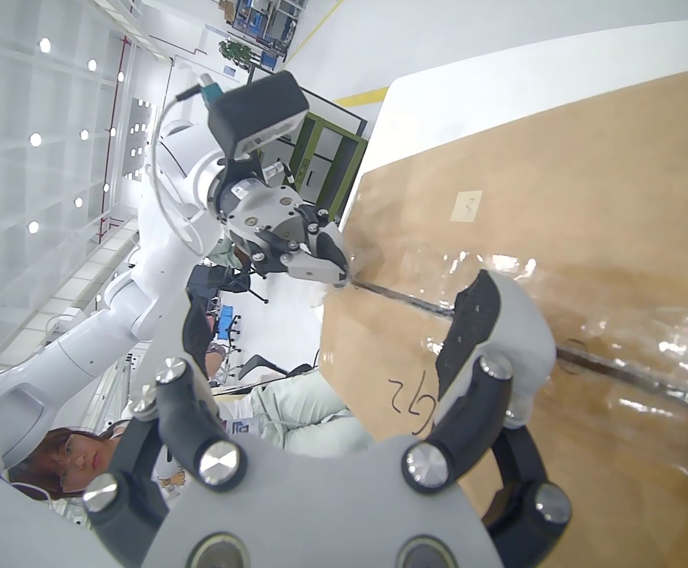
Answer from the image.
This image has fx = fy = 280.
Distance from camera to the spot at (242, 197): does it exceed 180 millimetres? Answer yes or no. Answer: yes
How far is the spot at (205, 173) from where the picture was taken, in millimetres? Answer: The spot at (205, 173) sits about 254 millimetres away.
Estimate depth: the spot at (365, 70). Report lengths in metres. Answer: About 2.10 metres.
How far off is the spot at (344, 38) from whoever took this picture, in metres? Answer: 2.58 metres or so.
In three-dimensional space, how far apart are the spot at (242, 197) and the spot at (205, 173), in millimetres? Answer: 52 millimetres or so.
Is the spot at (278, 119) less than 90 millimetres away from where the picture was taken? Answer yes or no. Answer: no
